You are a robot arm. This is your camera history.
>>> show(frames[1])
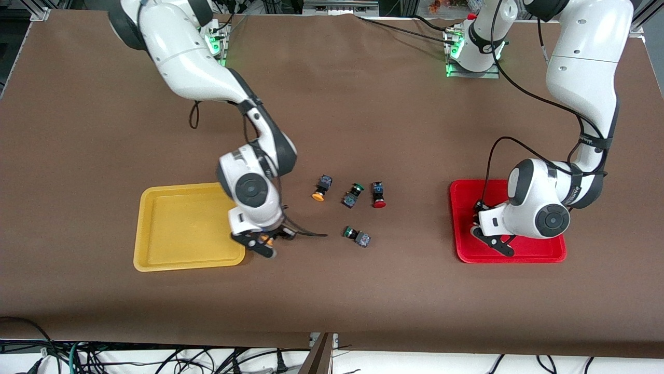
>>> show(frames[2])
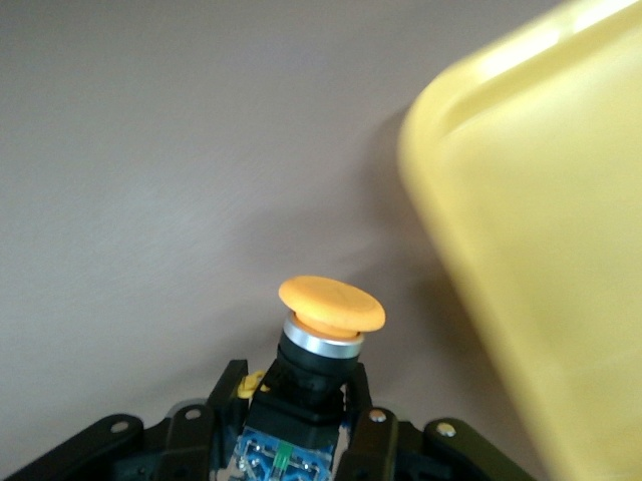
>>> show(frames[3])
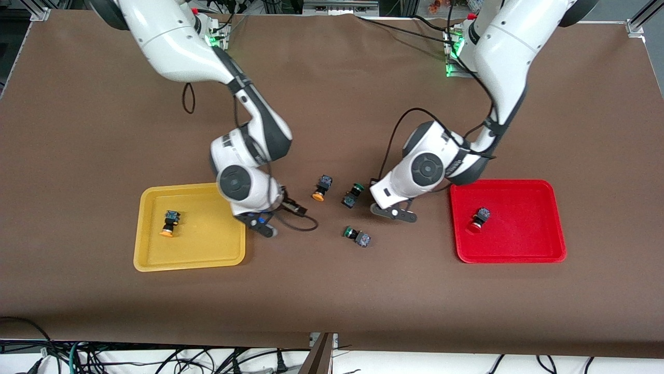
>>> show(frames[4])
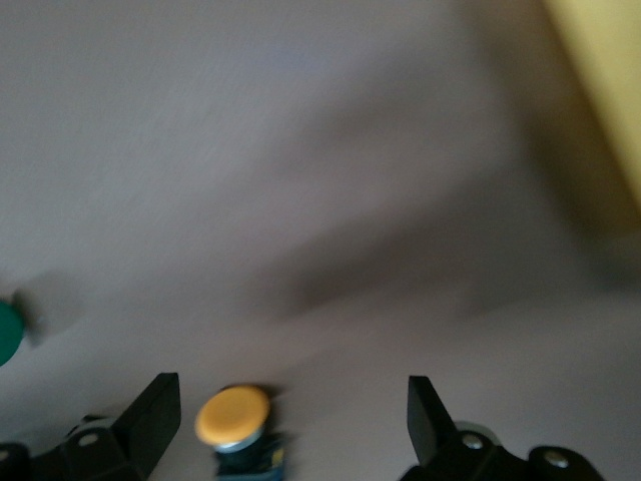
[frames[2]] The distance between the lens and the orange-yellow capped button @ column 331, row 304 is 13.7 cm.
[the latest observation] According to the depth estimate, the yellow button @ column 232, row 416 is 22.6 cm from the camera.
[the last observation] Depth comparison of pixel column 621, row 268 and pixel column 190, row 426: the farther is pixel column 190, row 426.
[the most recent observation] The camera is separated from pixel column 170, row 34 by 18.0 cm.
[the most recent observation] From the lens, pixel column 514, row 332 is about 21.7 cm away.
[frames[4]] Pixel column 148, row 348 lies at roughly 23.9 cm from the camera.
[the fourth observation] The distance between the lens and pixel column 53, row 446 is 27.2 cm.
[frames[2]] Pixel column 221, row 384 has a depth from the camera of 13.8 cm.
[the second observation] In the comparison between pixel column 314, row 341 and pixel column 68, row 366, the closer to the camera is pixel column 314, row 341.
